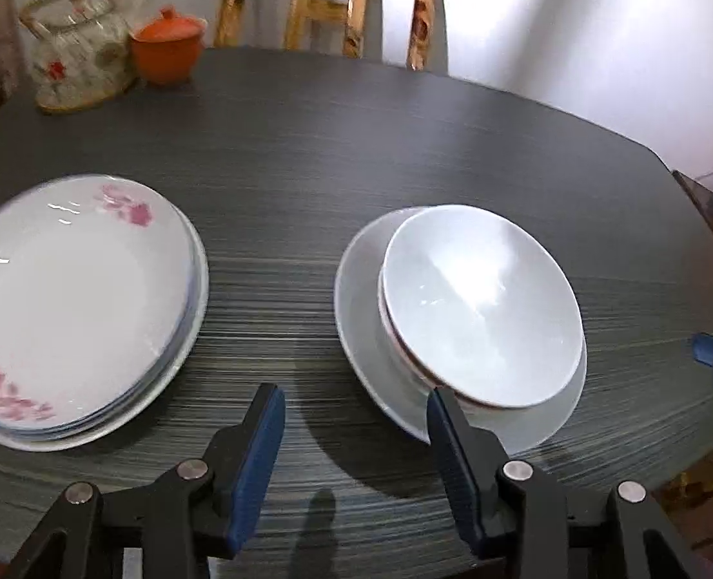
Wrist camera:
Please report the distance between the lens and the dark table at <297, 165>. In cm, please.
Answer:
Around 32.9 centimeters.
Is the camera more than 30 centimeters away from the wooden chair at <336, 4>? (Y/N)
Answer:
Y.
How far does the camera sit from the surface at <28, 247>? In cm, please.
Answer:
Maybe 19.4 centimeters.
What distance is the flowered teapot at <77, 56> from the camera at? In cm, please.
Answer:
Its depth is about 27.6 centimeters.
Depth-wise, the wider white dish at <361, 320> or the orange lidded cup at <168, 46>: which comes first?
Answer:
That would be the wider white dish.
